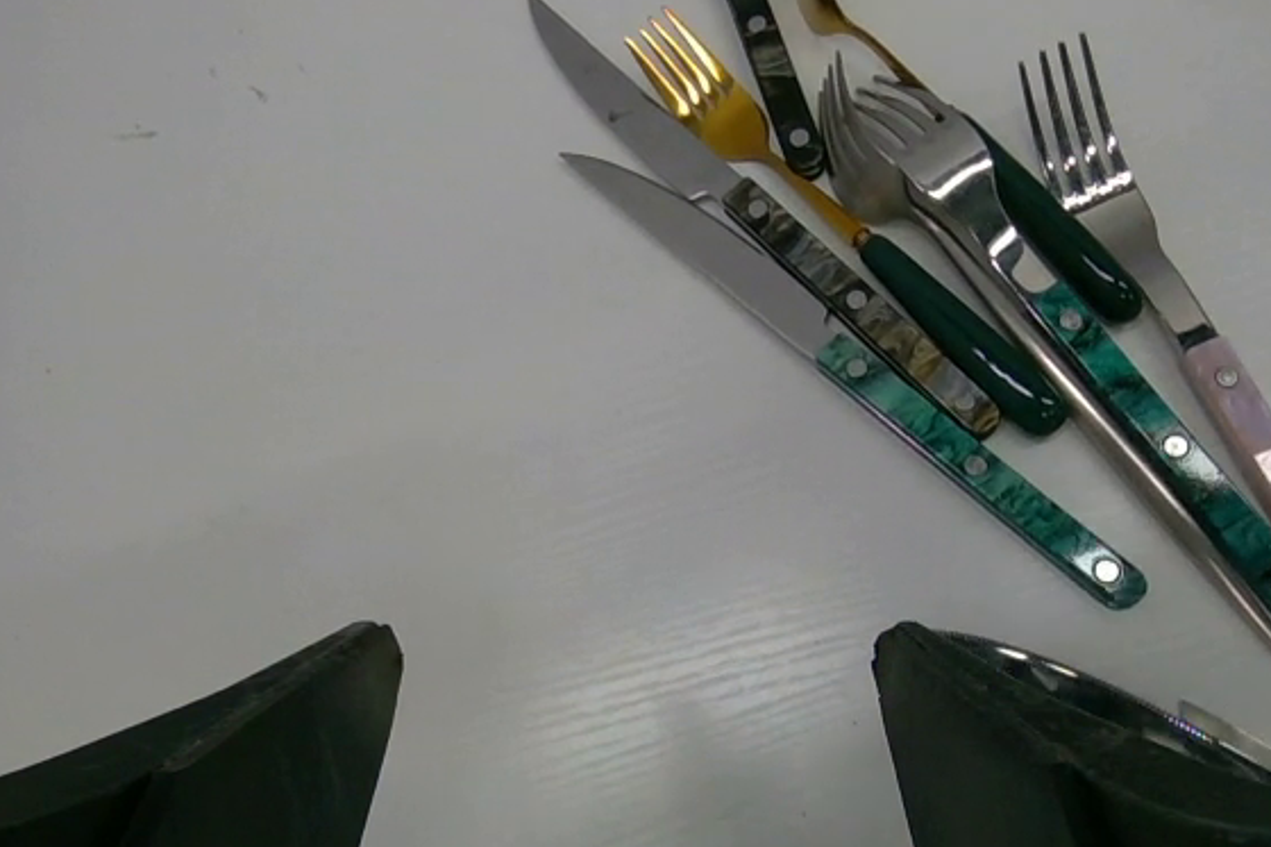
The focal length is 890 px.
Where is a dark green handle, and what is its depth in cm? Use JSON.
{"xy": [970, 344], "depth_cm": 26.1}
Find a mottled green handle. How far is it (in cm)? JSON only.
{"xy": [1072, 548], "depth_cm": 24.6}
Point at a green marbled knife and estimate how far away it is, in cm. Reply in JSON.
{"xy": [688, 230], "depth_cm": 29.4}
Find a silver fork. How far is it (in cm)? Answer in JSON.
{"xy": [1086, 173], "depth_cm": 26.7}
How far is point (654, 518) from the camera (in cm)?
28.0
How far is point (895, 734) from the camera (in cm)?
14.0
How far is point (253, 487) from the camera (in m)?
0.312
